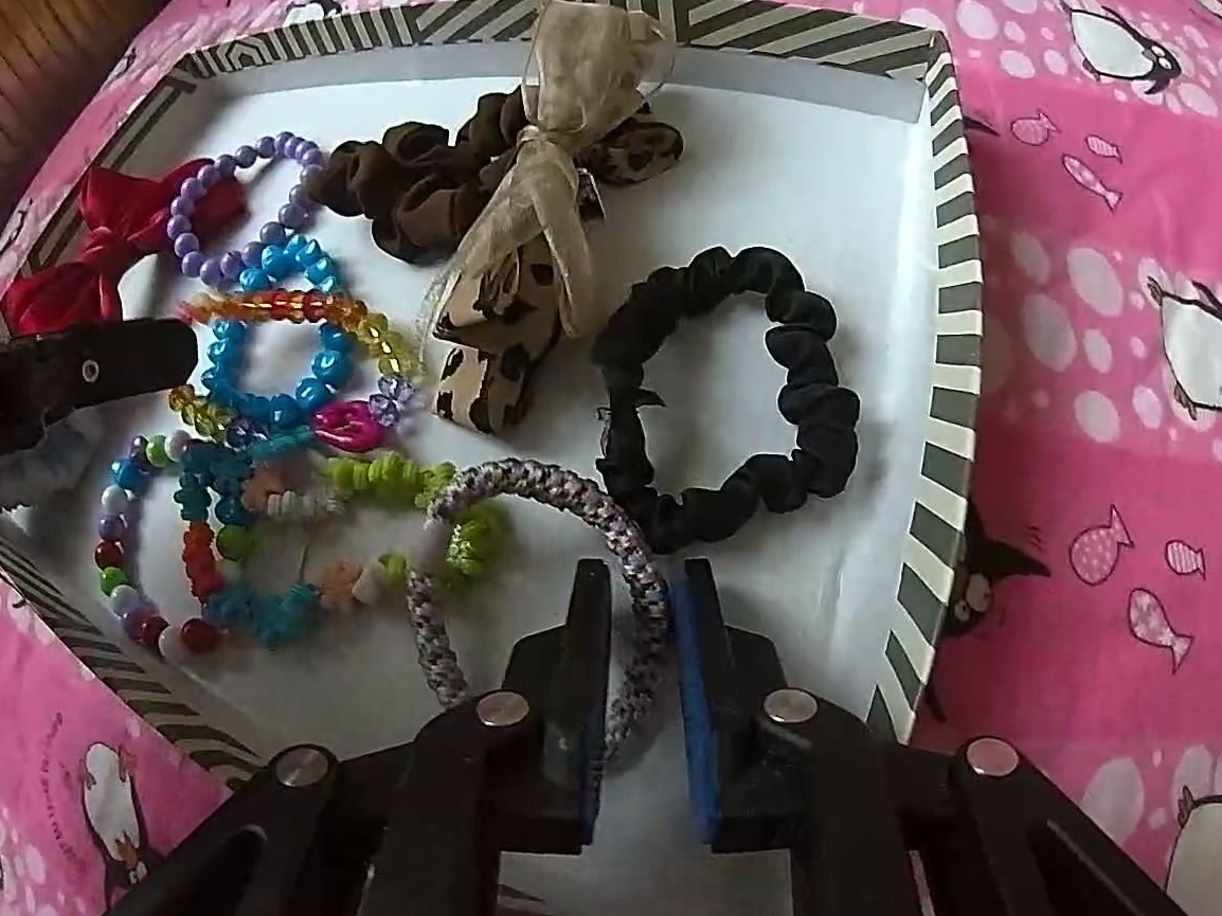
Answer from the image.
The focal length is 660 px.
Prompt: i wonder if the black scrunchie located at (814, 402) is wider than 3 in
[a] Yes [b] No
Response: b

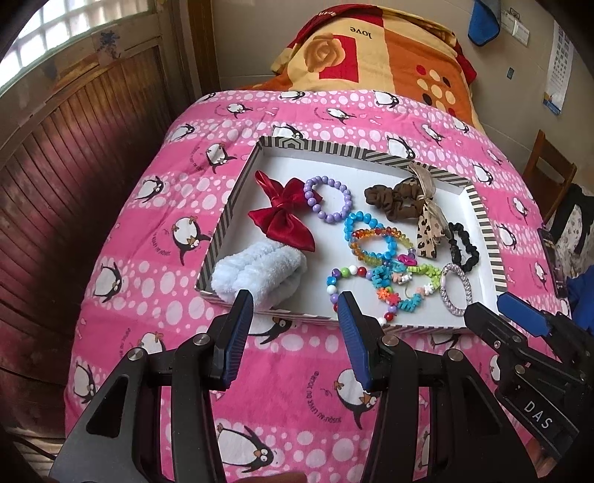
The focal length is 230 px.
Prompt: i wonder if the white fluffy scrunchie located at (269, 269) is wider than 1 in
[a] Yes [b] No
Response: a

